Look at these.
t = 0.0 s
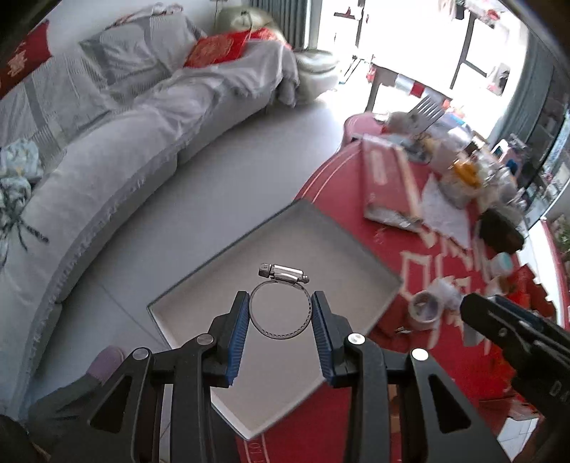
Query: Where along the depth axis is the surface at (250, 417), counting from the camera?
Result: Seen from the camera, the surface at (250, 417) lies at a depth of 20.0 centimeters.
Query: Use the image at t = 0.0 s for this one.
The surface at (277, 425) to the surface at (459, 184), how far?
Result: From the surface at (277, 425) to the surface at (459, 184) it is 58.9 centimeters.
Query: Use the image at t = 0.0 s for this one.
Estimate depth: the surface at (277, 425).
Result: The surface at (277, 425) is at a depth of 19.6 centimeters.
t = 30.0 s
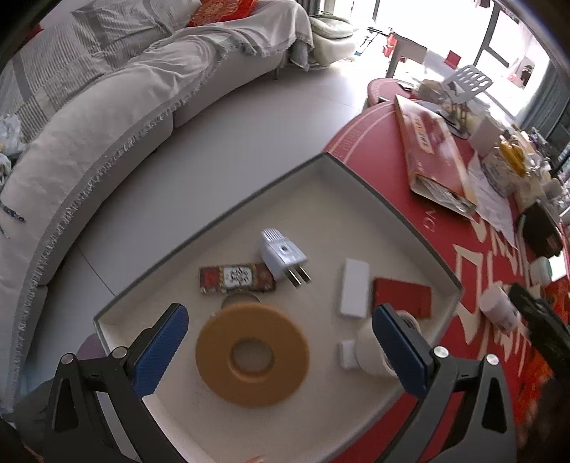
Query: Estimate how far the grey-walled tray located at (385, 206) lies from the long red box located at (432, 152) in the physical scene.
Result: The estimated distance from the grey-walled tray located at (385, 206) to the long red box located at (432, 152) is 18.1 centimeters.
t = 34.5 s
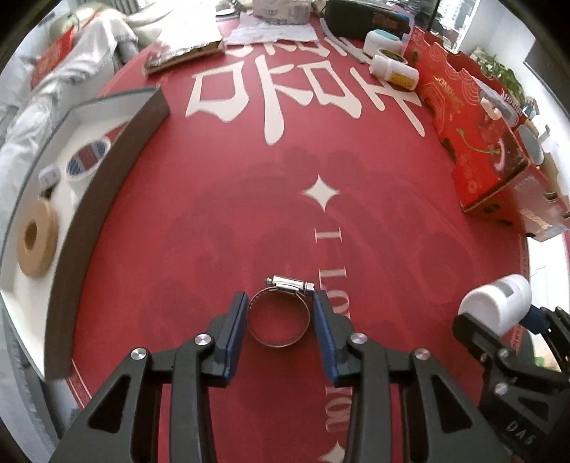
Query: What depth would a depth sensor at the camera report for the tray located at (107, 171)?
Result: The distance between the lens and the tray located at (107, 171) is 12.6 centimeters.
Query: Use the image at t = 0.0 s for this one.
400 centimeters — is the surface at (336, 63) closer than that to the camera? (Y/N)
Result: Y
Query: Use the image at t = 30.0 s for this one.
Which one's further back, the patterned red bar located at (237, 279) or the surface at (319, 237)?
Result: Of the patterned red bar located at (237, 279) and the surface at (319, 237), the one sitting further away is the surface at (319, 237).
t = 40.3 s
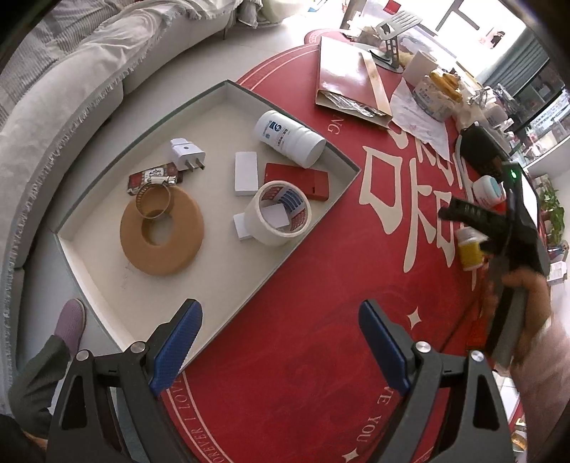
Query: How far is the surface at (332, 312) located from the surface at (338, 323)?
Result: The distance from the surface at (332, 312) to the surface at (338, 323) is 1.4 centimeters.
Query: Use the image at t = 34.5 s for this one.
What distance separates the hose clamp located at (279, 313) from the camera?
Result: The hose clamp located at (279, 313) is at a depth of 12.6 centimeters.
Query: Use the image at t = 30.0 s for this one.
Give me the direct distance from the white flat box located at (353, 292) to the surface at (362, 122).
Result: Measured in 3D, the distance from the white flat box located at (353, 292) to the surface at (362, 122) is 28.7 centimeters.
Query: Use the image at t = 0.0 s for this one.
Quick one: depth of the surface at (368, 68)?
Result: The surface at (368, 68) appears at a camera distance of 236.1 centimeters.
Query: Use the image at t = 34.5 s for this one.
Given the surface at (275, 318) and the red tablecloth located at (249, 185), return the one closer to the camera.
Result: Of the surface at (275, 318) and the red tablecloth located at (249, 185), the one in front from the camera's view is the surface at (275, 318).
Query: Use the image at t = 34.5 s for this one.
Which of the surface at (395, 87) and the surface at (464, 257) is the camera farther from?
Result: Comparing how far the surface at (395, 87) and the surface at (464, 257) are from the camera, the farther is the surface at (395, 87).
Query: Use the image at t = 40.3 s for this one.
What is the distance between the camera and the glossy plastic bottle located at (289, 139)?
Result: The glossy plastic bottle located at (289, 139) has a depth from the camera of 20.1 centimeters.
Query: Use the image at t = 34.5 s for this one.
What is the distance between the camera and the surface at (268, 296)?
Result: The surface at (268, 296) lies at roughly 12.9 centimeters from the camera.
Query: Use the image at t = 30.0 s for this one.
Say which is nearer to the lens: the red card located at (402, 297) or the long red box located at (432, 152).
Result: Of the red card located at (402, 297) and the long red box located at (432, 152), the lower depth value goes to the red card.
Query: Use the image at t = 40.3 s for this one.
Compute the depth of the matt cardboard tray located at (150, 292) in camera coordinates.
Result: The matt cardboard tray located at (150, 292) lies at roughly 17.8 centimeters from the camera.
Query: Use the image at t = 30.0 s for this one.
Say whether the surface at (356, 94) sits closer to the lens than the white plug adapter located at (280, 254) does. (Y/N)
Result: N
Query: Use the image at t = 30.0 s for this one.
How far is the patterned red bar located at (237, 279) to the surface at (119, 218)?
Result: The patterned red bar located at (237, 279) and the surface at (119, 218) sit about 79.8 centimeters from each other.
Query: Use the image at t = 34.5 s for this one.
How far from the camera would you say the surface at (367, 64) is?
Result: From the lens, the surface at (367, 64) is about 22.1 centimeters away.
